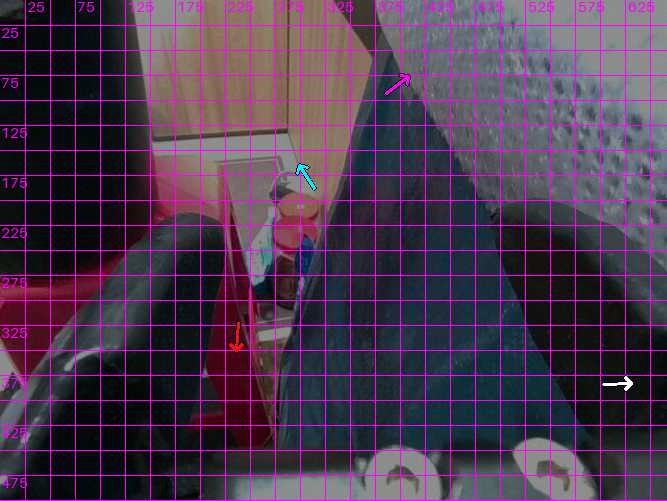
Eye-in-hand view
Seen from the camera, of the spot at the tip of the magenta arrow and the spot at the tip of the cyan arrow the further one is the spot at the tip of the cyan arrow.
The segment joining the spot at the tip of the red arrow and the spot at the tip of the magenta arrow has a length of 0.413 m.
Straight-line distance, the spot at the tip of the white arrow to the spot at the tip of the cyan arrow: 1.254 m.
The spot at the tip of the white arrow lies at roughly 0.061 m from the camera.
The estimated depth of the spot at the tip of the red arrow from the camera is 0.534 m.
